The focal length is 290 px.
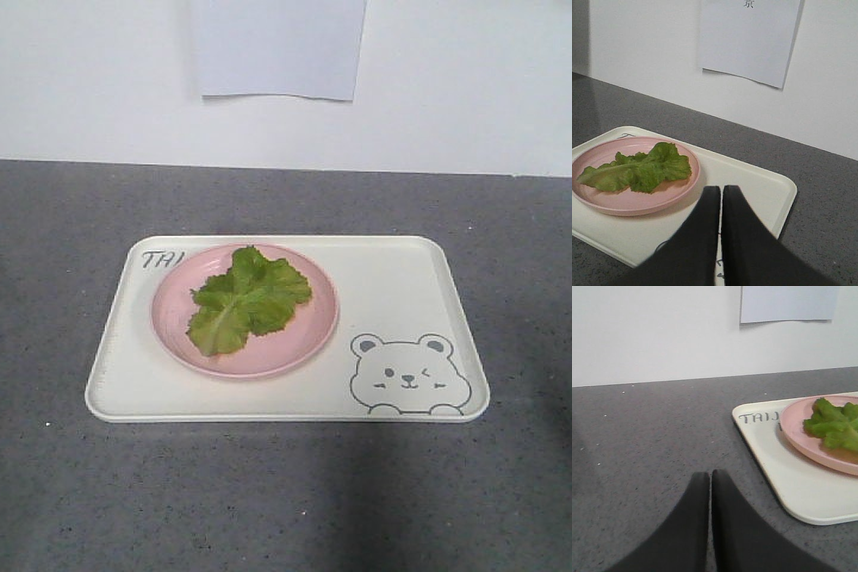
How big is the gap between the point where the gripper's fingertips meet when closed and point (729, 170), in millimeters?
407

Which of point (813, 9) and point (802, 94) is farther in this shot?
point (802, 94)

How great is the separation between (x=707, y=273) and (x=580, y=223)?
1.240 ft

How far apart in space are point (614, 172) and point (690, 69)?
14.75 inches

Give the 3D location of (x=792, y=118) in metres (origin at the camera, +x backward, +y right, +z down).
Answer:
(-0.644, 0.171, -0.053)

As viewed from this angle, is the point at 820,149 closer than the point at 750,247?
No

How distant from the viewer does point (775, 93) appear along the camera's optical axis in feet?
2.109

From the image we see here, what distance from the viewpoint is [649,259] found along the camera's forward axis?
0.069m

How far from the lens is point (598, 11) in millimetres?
815

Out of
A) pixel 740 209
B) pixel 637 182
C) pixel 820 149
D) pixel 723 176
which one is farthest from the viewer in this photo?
pixel 820 149

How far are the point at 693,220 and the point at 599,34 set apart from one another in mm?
885

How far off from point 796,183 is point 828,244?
0.438ft

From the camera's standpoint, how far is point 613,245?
1.196 ft

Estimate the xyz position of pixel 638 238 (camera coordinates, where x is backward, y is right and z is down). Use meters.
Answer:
(-0.377, -0.095, 0.119)

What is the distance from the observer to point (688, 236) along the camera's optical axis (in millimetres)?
80

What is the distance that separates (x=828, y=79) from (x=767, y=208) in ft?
0.975

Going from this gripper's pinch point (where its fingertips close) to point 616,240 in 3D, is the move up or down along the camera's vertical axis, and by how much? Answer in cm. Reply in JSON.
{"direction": "down", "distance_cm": 9.3}

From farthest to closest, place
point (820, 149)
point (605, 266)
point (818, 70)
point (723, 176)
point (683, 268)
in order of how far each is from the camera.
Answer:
point (820, 149), point (818, 70), point (723, 176), point (605, 266), point (683, 268)

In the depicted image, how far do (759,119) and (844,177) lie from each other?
226mm

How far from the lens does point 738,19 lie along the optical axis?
61.5 cm

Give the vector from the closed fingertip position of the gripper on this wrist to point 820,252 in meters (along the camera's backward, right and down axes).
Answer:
(-0.266, 0.134, 0.116)

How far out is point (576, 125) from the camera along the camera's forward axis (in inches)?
25.09

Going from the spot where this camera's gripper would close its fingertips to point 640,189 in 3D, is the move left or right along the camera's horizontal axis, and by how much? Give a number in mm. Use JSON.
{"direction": "left", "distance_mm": 113}

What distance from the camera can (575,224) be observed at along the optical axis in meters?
0.388

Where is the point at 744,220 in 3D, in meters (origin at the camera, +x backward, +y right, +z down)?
(-0.089, 0.009, 0.023)

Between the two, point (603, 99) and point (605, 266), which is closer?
point (605, 266)

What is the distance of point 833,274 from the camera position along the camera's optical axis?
360 mm
